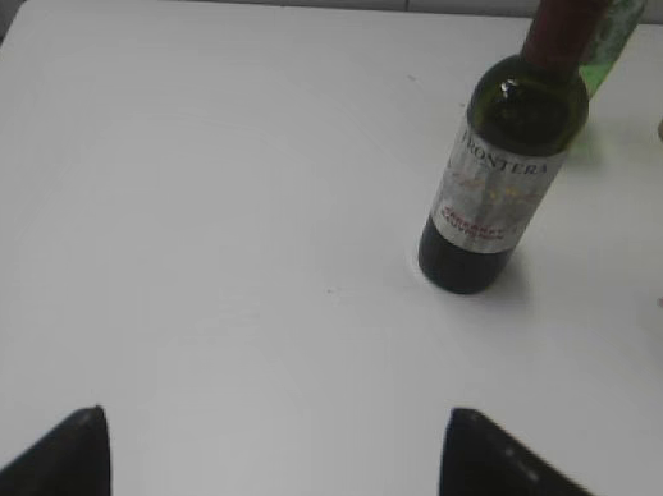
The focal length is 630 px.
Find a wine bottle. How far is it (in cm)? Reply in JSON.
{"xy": [525, 115], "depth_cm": 32.5}
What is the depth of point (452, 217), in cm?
39.6
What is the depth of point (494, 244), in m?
0.392
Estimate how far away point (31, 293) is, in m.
0.432
